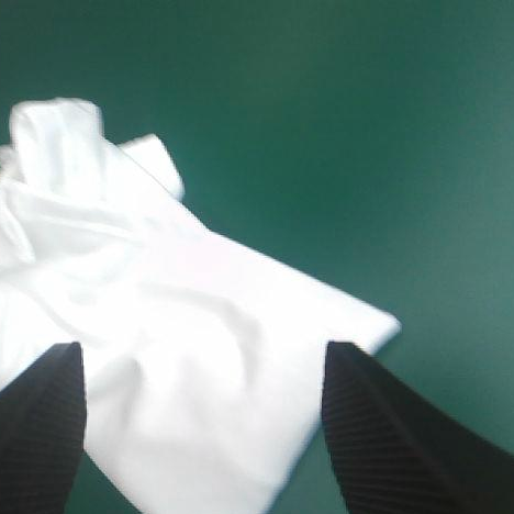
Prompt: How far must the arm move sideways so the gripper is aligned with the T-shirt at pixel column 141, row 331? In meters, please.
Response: left: 0.033

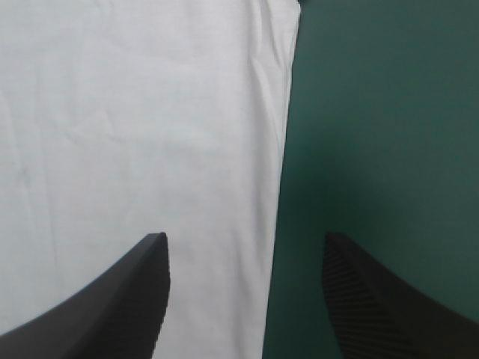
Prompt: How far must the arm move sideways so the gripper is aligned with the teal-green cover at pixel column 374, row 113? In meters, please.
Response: right: 0.070

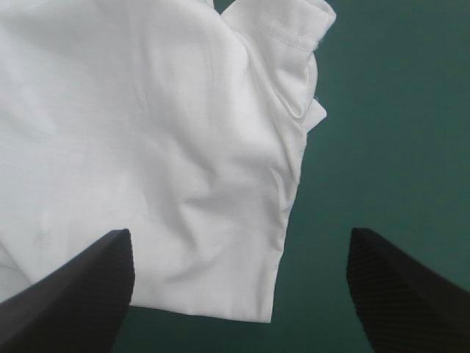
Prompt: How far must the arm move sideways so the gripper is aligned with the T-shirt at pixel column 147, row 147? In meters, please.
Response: left: 0.065

